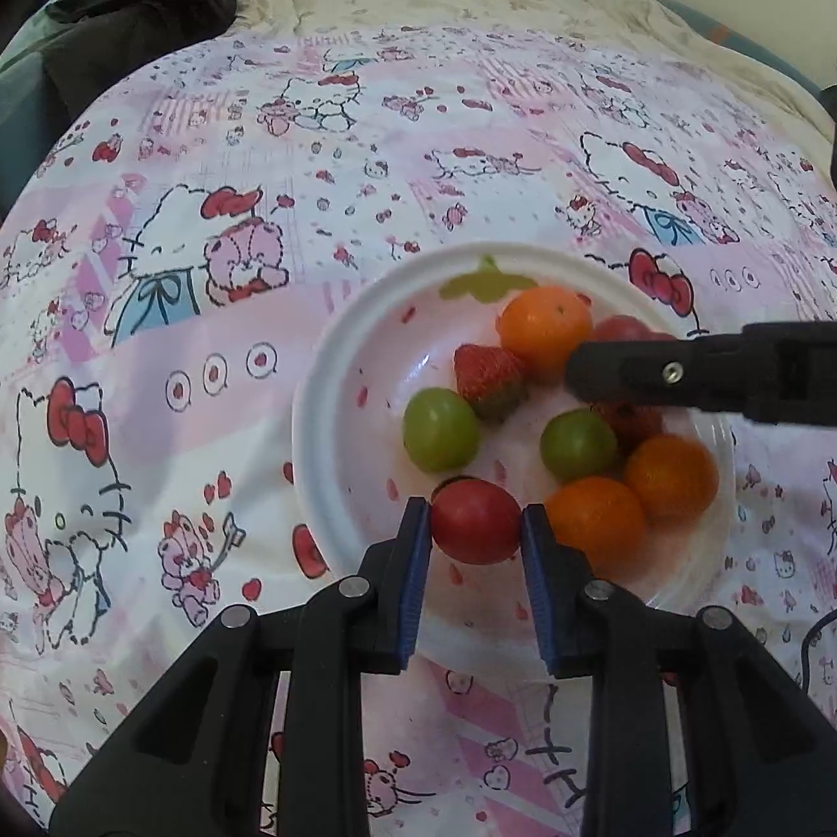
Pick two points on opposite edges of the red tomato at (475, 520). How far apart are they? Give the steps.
True span ≈ 2.8 cm
Edge pixels: (473, 564), (477, 479)
Span in the image = √((477 - 473)² + (564 - 479)²) = 85 px
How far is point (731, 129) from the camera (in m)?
0.398
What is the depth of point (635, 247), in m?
0.209
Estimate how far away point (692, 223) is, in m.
0.245
